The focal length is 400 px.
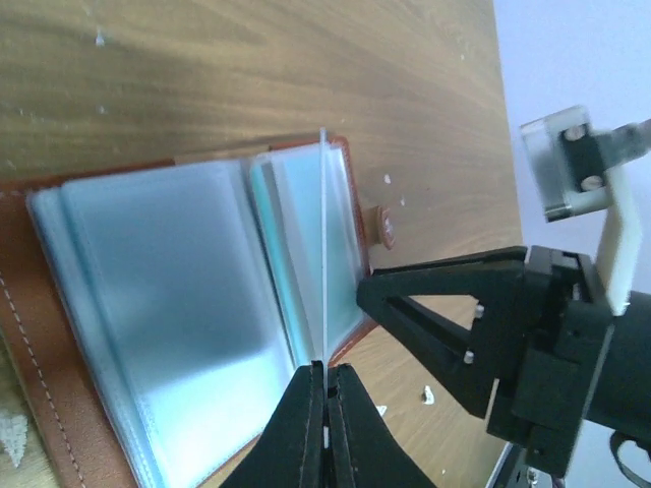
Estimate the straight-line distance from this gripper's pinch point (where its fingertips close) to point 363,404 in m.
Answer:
0.03

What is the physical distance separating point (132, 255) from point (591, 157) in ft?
0.53

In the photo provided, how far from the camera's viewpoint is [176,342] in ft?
0.42

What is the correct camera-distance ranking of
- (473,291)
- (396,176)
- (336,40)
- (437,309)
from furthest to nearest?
(437,309) → (396,176) → (336,40) → (473,291)

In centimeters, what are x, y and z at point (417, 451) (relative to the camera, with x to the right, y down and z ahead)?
(6.0, 13.1, 25.5)

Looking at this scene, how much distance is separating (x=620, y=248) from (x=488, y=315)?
0.167ft

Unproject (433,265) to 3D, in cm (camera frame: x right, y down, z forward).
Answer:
(5.4, 0.9, 19.6)

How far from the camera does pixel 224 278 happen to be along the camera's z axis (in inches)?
5.60

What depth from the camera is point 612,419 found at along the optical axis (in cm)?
14.7

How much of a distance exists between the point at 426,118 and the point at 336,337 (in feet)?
0.66

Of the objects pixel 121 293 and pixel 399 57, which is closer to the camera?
pixel 121 293

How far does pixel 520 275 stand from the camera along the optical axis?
0.495 feet

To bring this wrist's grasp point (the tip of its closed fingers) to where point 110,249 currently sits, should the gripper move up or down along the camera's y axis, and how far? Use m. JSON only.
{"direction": "up", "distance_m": 0.034}

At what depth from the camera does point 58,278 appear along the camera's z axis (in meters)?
0.10

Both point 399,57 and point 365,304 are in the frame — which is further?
point 399,57

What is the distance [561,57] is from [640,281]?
304mm

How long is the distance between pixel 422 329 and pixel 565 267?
6.7 centimetres

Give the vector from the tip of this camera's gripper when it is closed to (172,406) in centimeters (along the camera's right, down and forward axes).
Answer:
(-4.8, 1.5, 2.7)

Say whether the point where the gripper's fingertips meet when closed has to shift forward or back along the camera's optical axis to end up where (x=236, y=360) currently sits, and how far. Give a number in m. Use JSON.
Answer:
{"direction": "forward", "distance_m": 0.047}

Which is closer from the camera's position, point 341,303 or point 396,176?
point 341,303

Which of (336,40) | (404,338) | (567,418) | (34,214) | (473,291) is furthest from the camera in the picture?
(336,40)

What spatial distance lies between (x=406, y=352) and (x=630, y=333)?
129 mm

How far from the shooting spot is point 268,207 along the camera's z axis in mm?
156

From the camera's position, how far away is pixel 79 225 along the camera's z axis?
110mm

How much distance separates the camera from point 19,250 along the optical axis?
3.90 inches

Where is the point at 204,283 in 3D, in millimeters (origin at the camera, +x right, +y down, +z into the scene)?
(-41, 12, 137)

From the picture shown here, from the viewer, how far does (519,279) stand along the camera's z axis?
151mm
